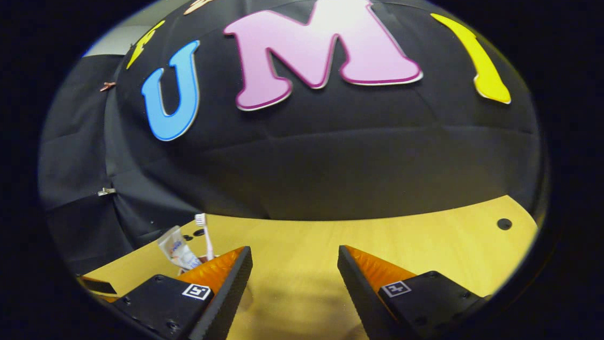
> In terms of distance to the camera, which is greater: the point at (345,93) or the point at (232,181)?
point at (232,181)
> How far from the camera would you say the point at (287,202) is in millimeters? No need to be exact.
426
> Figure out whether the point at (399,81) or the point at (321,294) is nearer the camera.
point at (321,294)
